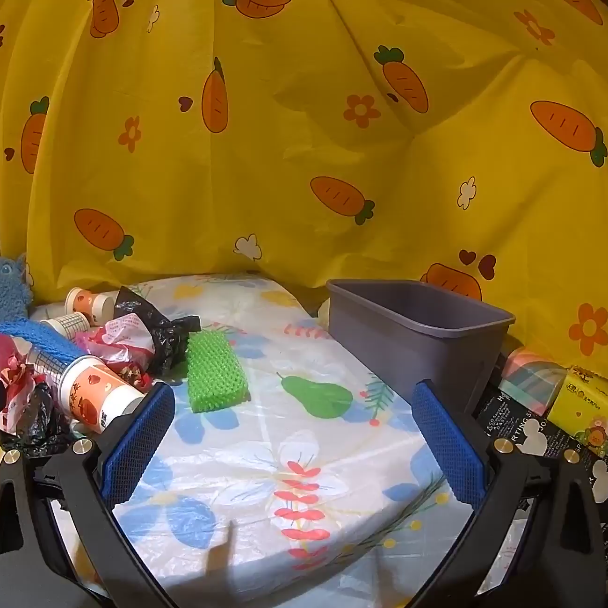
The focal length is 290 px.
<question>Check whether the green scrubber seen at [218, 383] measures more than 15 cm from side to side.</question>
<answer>No.</answer>
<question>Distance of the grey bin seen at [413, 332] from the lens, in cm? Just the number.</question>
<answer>27.4</answer>
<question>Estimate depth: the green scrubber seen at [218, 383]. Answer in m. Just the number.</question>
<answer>0.285</answer>
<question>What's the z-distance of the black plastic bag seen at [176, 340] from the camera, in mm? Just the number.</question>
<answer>314</answer>
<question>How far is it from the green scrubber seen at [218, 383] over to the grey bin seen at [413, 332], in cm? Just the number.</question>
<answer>20.6</answer>
